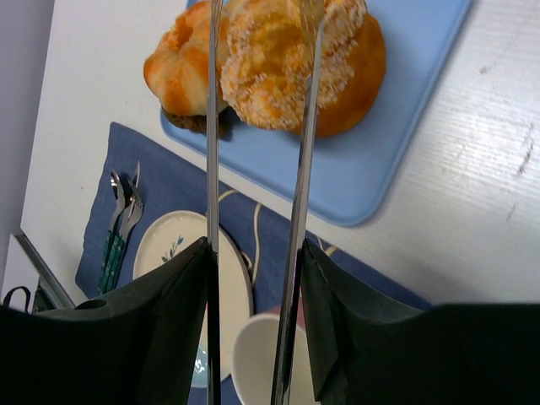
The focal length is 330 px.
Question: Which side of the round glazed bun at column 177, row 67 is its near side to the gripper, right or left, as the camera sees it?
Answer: Right

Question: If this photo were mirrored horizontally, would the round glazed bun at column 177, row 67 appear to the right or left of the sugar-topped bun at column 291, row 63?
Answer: Right

